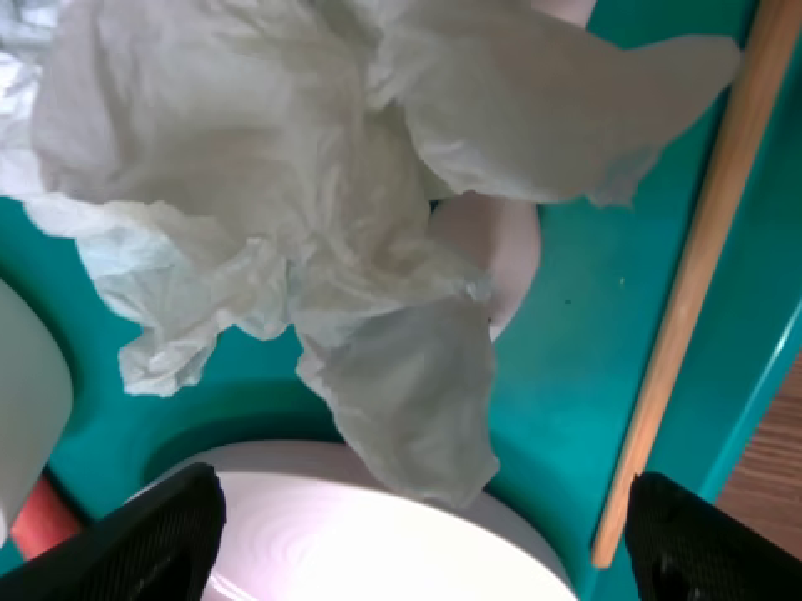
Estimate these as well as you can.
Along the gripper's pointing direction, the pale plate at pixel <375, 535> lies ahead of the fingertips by 3.0 in.
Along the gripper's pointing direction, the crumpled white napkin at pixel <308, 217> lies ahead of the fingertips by 0.6 in.
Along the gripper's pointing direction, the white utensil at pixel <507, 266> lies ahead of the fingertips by 1.4 in.
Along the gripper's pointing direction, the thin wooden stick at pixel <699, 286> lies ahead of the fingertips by 1.5 in.
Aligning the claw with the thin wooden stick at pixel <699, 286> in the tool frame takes 2.4 in right and 0.9 in up.
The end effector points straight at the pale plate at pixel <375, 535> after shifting 0.7 in left and 3.9 in down.
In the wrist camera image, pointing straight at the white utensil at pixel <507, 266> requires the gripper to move up.
